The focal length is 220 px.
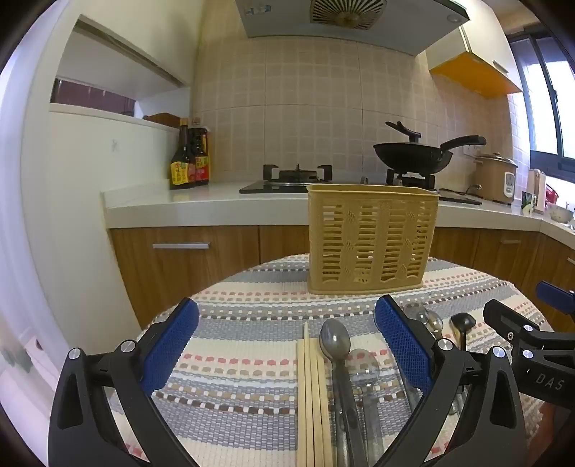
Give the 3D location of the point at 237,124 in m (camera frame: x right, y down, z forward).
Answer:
(-0.227, -0.519, 0.892)

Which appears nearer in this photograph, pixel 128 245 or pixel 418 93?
pixel 128 245

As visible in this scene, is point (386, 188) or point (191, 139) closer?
point (386, 188)

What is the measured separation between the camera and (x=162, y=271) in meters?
0.467

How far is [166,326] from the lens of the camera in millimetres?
79

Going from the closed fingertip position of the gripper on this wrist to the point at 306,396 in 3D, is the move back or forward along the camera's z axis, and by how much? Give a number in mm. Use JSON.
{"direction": "forward", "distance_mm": 26}

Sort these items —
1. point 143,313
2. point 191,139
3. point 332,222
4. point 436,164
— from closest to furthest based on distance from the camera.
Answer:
point 332,222, point 143,313, point 436,164, point 191,139

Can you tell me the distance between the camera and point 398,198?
24.9 cm

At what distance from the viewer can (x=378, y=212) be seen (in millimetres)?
258

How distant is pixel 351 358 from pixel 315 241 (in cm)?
15.1

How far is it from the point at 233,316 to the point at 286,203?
22.7 cm

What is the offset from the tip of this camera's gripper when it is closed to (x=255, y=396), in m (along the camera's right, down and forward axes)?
(-0.028, 0.104, 0.026)

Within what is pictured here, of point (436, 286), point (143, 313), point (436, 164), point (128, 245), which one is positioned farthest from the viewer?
point (436, 164)

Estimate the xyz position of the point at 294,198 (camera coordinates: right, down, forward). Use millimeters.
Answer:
(13, -76, 415)

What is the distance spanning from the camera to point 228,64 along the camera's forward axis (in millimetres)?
786

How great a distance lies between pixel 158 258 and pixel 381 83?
1.171 m

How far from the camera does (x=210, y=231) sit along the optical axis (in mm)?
436

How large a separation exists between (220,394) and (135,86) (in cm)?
110.8

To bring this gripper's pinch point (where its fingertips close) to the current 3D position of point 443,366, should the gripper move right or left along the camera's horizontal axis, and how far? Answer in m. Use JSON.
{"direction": "right", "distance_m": 0.052}

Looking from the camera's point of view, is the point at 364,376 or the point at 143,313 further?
the point at 143,313

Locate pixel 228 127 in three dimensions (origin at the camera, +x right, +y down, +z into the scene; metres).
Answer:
(-0.272, -0.508, 0.894)

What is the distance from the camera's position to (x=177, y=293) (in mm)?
488

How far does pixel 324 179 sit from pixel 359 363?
2.027 ft

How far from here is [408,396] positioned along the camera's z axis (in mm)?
138

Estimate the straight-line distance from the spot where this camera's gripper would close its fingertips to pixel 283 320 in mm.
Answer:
142

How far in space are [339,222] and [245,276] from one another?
0.182m

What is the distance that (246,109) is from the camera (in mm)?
869
